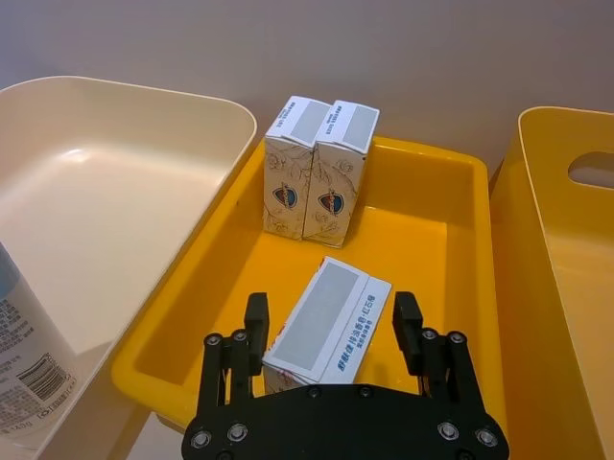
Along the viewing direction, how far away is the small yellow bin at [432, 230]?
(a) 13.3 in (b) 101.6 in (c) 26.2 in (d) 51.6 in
(a)
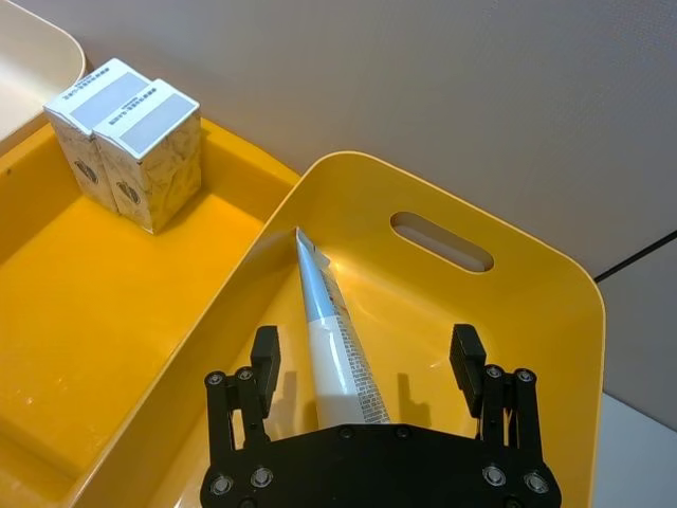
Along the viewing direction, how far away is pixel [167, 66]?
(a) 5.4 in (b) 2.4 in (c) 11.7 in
(c)
